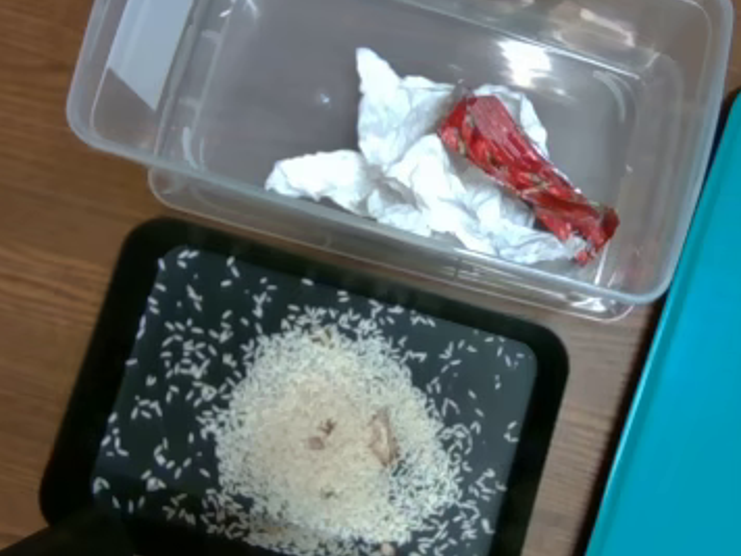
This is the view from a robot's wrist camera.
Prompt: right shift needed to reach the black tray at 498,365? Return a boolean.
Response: true

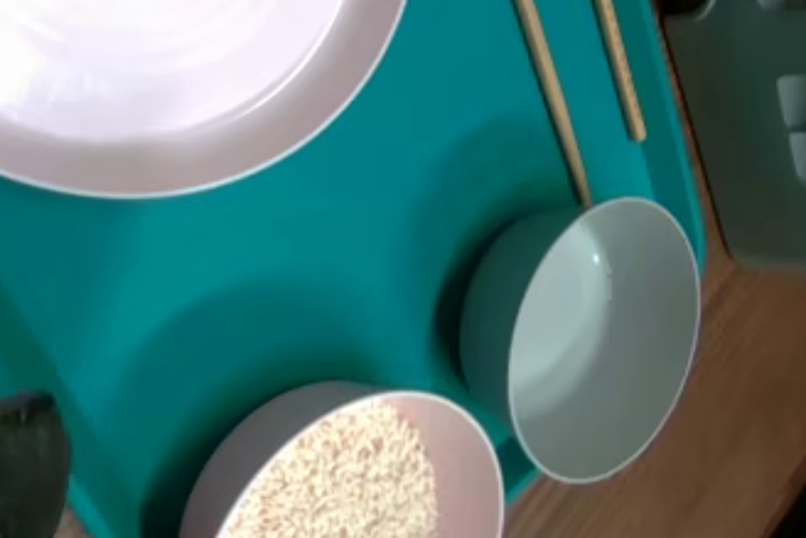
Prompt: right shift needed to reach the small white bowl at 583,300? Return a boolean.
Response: true

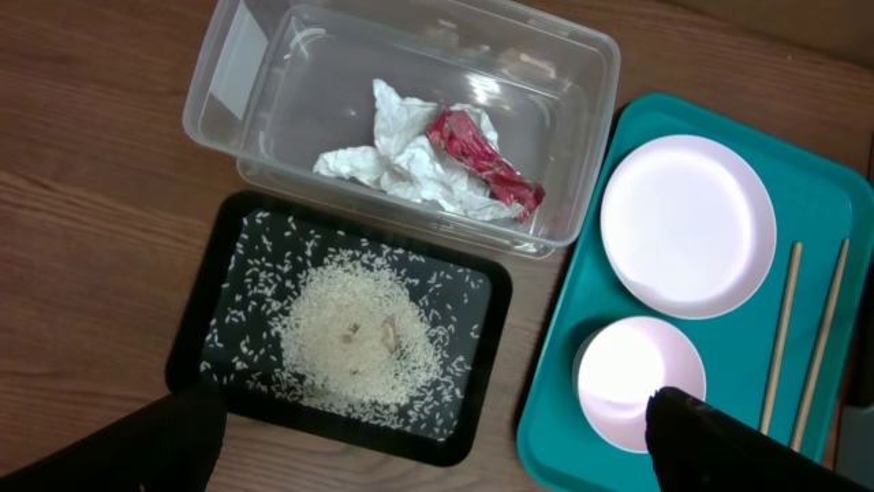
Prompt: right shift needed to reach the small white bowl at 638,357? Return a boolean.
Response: true

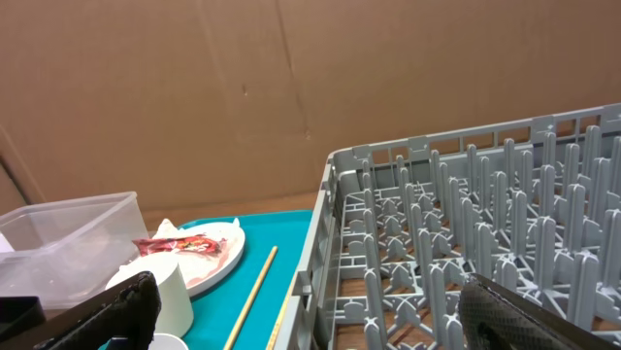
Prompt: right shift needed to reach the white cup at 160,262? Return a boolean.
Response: false

